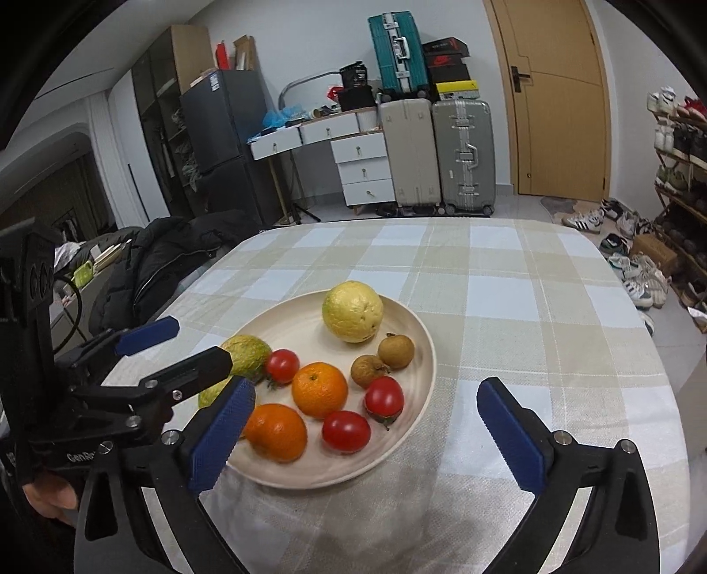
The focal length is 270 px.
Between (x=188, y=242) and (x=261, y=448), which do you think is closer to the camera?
(x=261, y=448)

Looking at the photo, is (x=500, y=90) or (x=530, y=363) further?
(x=500, y=90)

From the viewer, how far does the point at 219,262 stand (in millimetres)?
543

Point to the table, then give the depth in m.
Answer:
(530, 309), 0.244 m

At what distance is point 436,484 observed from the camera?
0.140 meters

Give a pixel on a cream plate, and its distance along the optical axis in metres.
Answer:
(305,327), 0.283 metres

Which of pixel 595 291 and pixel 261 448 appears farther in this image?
pixel 595 291

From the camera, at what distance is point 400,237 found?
1.416 ft

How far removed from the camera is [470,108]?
1.524 metres

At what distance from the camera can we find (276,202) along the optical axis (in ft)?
8.483

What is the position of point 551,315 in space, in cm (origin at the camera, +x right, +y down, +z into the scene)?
(19.0, 1.2, 23.1)

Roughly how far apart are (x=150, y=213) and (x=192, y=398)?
140.66 inches

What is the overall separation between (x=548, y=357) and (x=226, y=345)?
280 millimetres

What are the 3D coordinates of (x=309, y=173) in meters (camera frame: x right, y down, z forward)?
(-0.589, -1.378, 2.572)

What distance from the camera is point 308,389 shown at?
181mm

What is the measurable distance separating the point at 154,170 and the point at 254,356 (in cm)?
354.1

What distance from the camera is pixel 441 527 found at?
116 mm

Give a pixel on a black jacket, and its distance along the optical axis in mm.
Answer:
[177, 261], 686 mm

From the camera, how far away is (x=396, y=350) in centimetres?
20.8

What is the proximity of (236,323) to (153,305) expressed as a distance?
1.663 ft
